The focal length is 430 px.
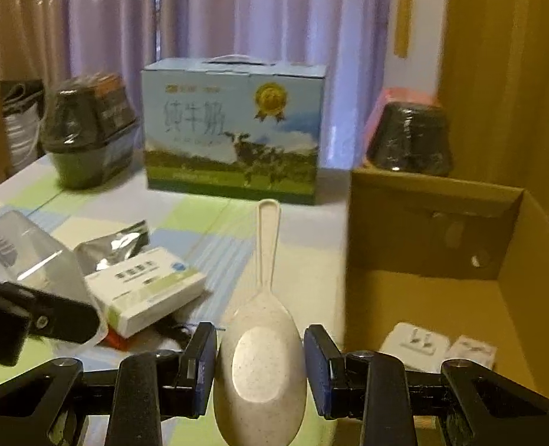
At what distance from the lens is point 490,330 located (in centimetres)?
44.1

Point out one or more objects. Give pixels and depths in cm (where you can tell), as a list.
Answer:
- pale speckled spoon (259, 370): 12.4 cm
- dark cable (173, 333)
- white plug adapter (416, 342): 38.1 cm
- small white packet (474, 350)

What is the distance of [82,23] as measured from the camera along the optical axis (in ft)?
4.951

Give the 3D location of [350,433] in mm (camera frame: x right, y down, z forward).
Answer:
(35, 95, 182)

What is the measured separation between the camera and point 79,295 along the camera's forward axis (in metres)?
0.185

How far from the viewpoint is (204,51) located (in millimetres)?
1539

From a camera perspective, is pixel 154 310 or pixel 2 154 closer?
pixel 154 310

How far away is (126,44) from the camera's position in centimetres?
152.8

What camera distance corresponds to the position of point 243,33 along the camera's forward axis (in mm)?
1517

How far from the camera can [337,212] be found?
0.675 metres

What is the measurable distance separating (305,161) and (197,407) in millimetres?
573

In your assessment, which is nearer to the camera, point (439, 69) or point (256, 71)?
point (256, 71)

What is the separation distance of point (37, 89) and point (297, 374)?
181.4cm

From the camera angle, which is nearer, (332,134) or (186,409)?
(186,409)

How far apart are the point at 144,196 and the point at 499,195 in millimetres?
524

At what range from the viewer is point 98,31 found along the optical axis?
1.523 meters

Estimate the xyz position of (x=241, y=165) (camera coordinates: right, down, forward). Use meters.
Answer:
(-0.050, -0.087, 0.669)

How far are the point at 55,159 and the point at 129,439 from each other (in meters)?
0.705
